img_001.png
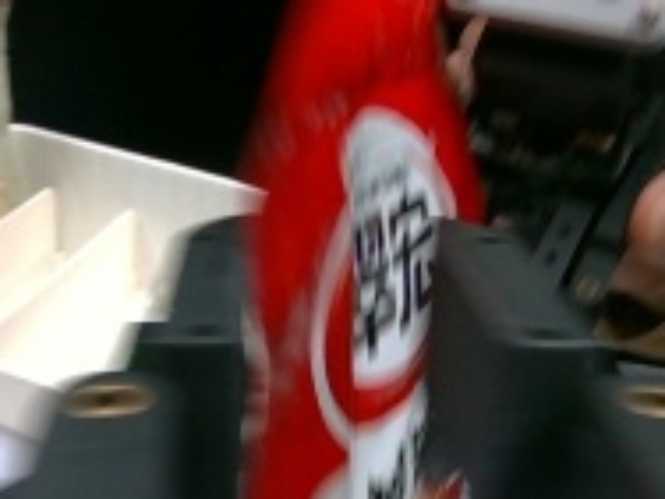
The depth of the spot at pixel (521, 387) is 3.1 inches.
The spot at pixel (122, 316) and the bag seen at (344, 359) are 13.2 inches apart.
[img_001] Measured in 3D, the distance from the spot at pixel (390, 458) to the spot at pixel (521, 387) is 2.3 inches.
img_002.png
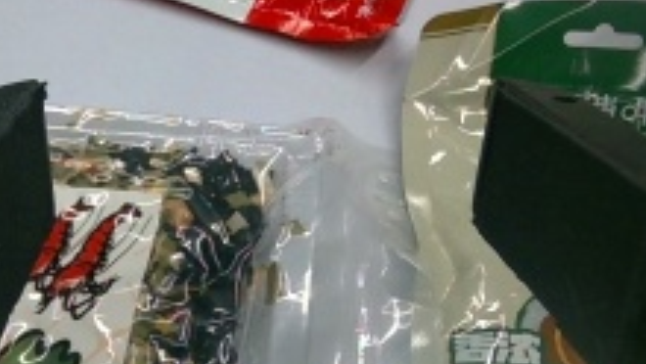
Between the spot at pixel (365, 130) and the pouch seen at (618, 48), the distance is 3.6 inches.
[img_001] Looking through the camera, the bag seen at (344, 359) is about 4.9 inches away.
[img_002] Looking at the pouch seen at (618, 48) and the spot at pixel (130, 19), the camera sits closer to the pouch seen at (618, 48).
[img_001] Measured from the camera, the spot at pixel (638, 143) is 9.3 inches away.
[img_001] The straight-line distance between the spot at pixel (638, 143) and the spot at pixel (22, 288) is 12.9 inches.
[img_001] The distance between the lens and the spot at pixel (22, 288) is 16.5 inches.
